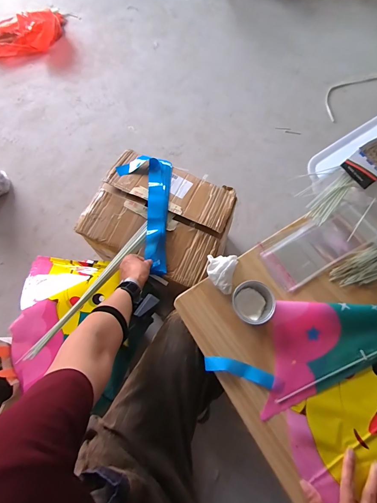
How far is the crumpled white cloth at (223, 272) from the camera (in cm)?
59.7
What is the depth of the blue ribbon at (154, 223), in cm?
87.3
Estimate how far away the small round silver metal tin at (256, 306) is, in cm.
57.7
